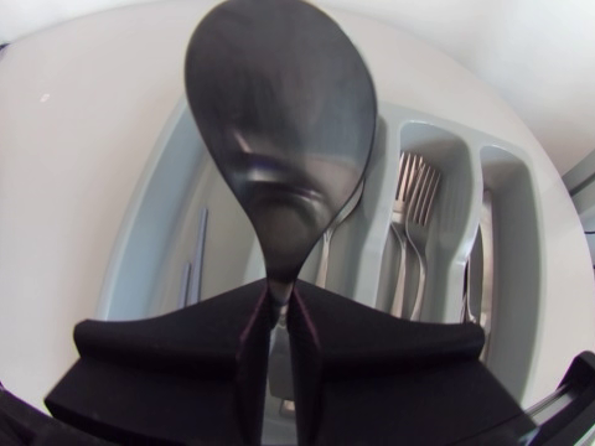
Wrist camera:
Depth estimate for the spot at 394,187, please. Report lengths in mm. That's 166mm.
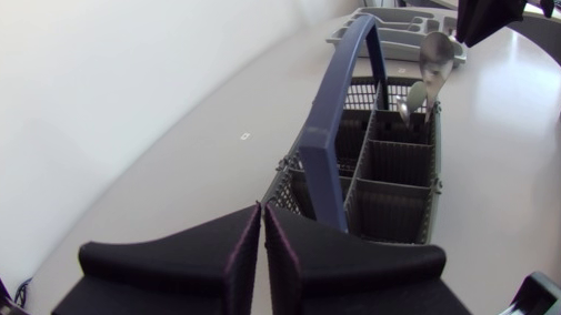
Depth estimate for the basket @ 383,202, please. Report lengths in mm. That's 222mm.
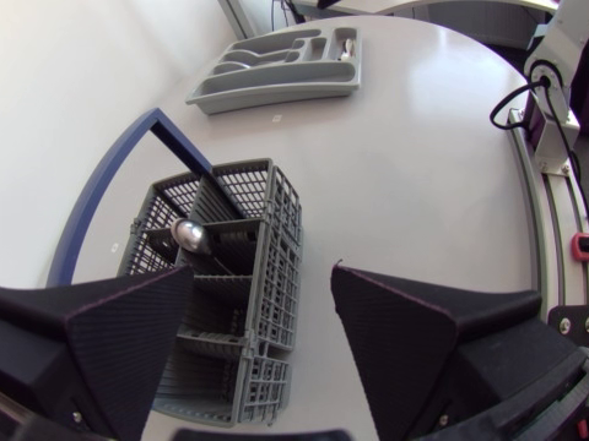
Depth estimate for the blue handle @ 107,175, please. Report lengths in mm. That's 143mm.
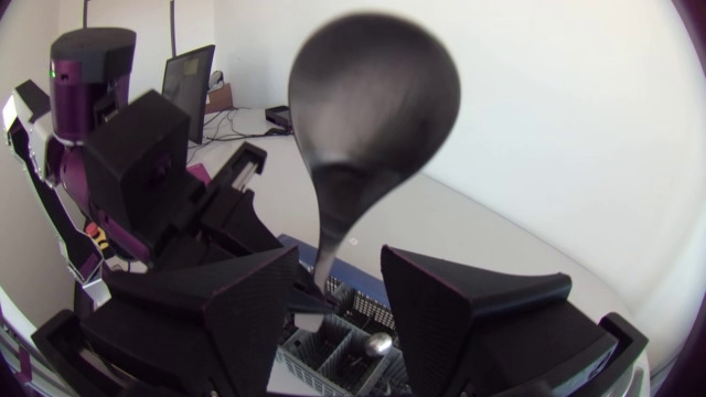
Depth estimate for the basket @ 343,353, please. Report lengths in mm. That's 255mm.
